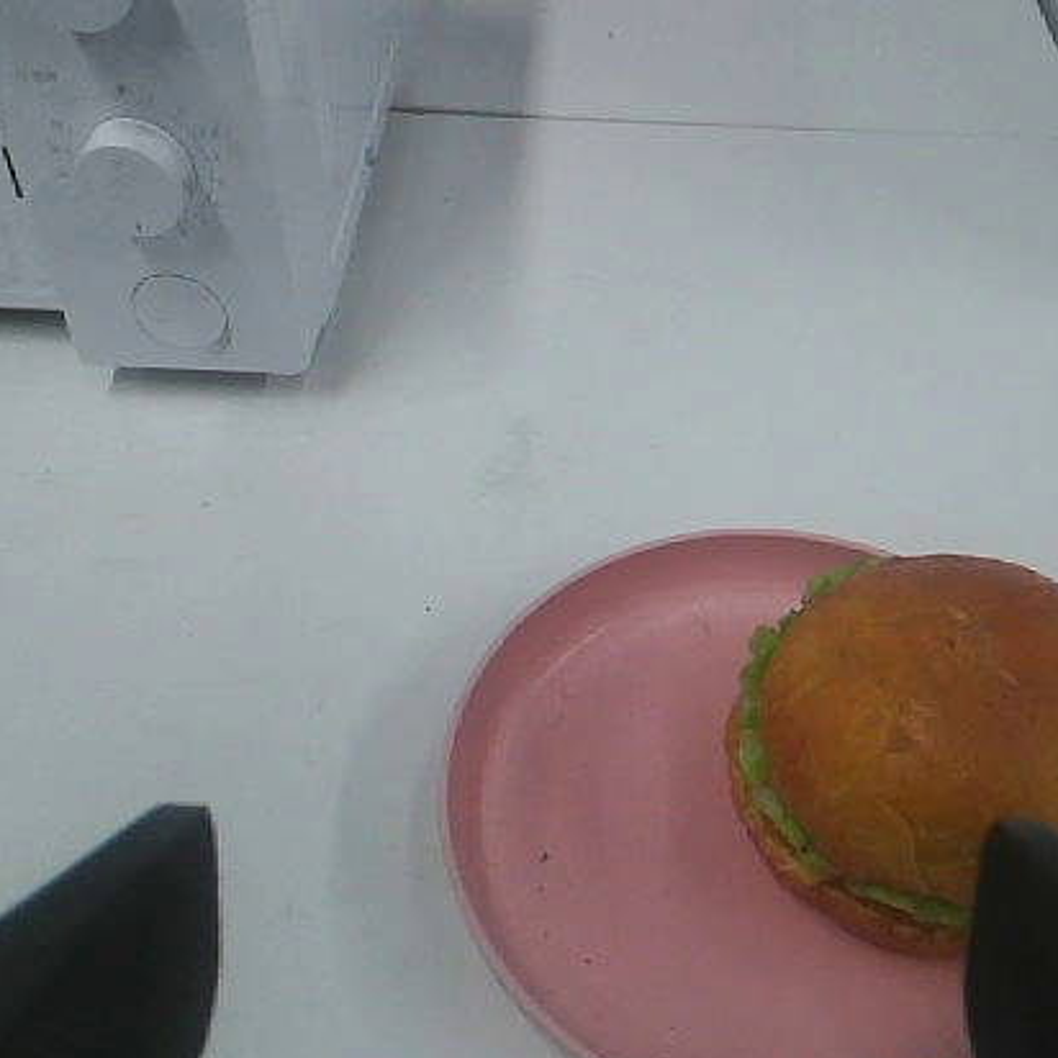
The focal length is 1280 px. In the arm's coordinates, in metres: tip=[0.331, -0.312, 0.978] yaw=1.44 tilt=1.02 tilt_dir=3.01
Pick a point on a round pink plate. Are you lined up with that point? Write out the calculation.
Round pink plate: at (586, 823)
Spot straight below the gripper: below the image
Error right in the image ≈ 0.000 m
Error up in the image ≈ 0.127 m
Image right, in the arm's axes = (cos(yaw), sin(yaw)) = (cos(1.44), sin(1.44)) = (0.130, 0.991)
Image up, in the arm's axes = (-sin(yaw), cos(yaw)) = (-0.991, 0.130)
Move = error right · image right + error up · image up = 0.000 · (0.130, 0.991) + 0.127 · (-0.991, 0.130) = (-0.126, 0.017) m
New position = tip + move = (0.331, -0.312) + (-0.126, 0.017) = (0.205, -0.295) m
Distance to move = √((-0.126)² + 0.017²) = 0.127 m
Lined up (within 0.02 m)? 0.127 ≥ 0.02, so no
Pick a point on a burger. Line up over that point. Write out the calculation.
Burger: at (943, 733)
Spot straight below the gripper: below the image
Error right in the image ≈ 0.086 m
Error up in the image ≈ 0.109 m
Image right, in the arm's axes = (cos(yaw), sin(yaw)) = (cos(1.44), sin(1.44)) = (0.130, 0.991)
Image up, in the arm's axes = (-sin(yaw), cos(yaw)) = (-0.991, 0.130)
Move = error right · image right + error up · image up = 0.086 · (0.130, 0.991) + 0.109 · (-0.991, 0.130) = (-0.097, 0.099) m
New position = tip + move = (0.331, -0.312) + (-0.097, 0.099) = (0.234, -0.213) m
Distance to move = √((-0.097)² + 0.099²) = 0.139 m
Already lined up (within 0.02 m)? 0.139 ≥ 0.02, so no
